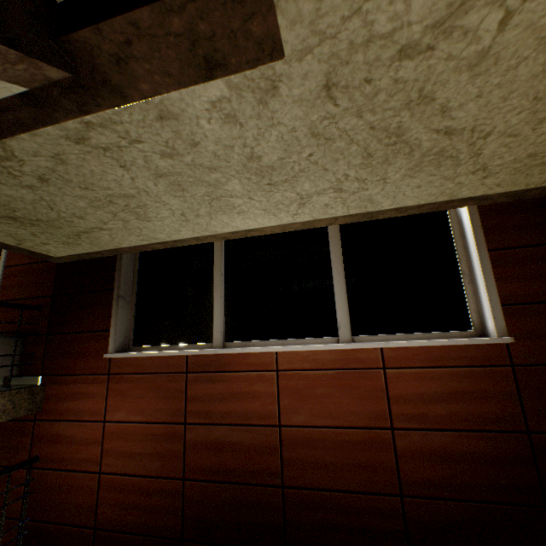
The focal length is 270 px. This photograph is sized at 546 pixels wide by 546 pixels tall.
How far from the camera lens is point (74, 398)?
10.5 ft

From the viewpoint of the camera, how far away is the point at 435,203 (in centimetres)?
252

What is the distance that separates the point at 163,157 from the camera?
5.66 feet

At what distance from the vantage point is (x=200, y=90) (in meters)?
1.28

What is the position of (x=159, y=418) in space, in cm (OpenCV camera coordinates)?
(-120, 155, 290)

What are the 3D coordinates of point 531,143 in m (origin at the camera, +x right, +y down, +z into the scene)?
(1.67, -0.83, 1.76)

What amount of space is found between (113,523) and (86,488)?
47 cm

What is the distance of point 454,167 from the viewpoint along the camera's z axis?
1979mm

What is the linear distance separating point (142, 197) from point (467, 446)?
331 centimetres

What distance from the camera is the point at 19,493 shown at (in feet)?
10.2

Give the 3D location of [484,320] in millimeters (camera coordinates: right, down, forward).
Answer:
(1908, 428, 2467)

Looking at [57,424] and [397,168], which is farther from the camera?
[57,424]

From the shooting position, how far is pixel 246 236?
10.2ft

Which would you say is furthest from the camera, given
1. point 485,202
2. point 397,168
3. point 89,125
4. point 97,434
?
point 97,434

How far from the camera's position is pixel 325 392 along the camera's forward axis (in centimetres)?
257

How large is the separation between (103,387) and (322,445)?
2505mm

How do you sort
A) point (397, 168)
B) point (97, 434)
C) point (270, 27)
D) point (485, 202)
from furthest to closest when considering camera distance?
1. point (97, 434)
2. point (485, 202)
3. point (397, 168)
4. point (270, 27)

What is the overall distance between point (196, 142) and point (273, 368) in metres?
2.11

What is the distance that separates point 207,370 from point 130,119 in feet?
7.70

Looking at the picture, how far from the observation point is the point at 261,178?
2002mm

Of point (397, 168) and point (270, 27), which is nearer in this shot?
point (270, 27)

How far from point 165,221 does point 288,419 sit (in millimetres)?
2223
